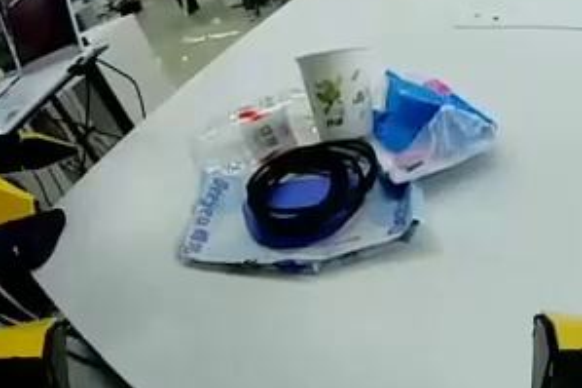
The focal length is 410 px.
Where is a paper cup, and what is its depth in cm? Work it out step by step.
Position in the image: (337, 75)
Opposite edges: (332, 52), (342, 139)
Size in pixels = sqrt((342 - 332)^2 + (139 - 52)^2) = 88 px
Actual size ≈ 7.8 cm
Distance = focal length * actual size / size in pixels = 410 * 7.8 / 88 = 36.3 cm
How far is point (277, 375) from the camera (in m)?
0.235
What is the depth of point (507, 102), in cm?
36.5
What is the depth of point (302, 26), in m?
0.741
